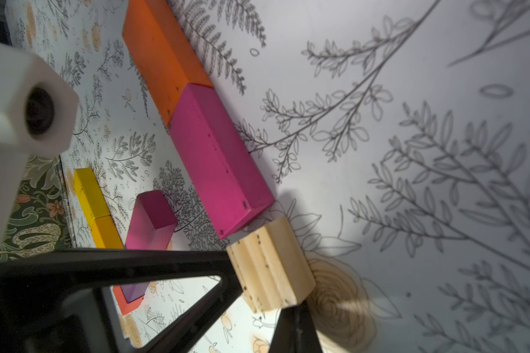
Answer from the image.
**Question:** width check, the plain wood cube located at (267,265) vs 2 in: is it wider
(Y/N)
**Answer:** N

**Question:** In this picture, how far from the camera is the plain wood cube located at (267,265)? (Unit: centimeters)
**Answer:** 8.5 cm

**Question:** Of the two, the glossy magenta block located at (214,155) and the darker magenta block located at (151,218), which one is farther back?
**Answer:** The darker magenta block

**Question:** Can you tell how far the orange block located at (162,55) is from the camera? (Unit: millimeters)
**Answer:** 102 mm

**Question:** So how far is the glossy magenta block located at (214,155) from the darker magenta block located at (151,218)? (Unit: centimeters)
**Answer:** 8.2 cm

